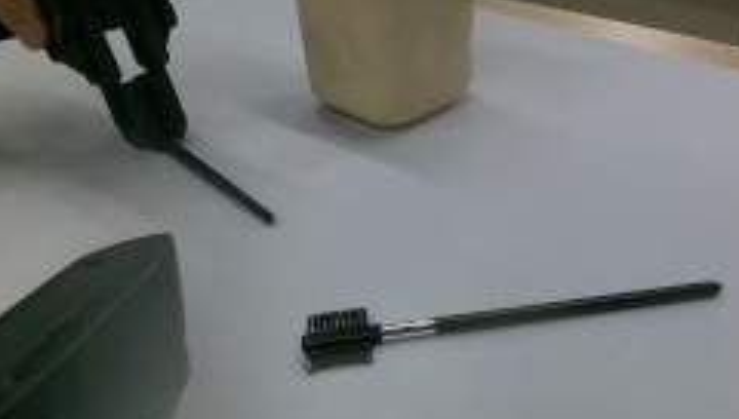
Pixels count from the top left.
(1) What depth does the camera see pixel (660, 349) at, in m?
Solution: 0.229 m
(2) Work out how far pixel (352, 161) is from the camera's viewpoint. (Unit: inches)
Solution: 14.4 in
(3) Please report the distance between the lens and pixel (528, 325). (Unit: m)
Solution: 0.249 m
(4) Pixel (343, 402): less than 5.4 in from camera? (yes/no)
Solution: no
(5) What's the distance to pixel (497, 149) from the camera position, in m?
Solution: 0.365 m
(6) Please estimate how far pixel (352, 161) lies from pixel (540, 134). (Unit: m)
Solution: 0.108 m
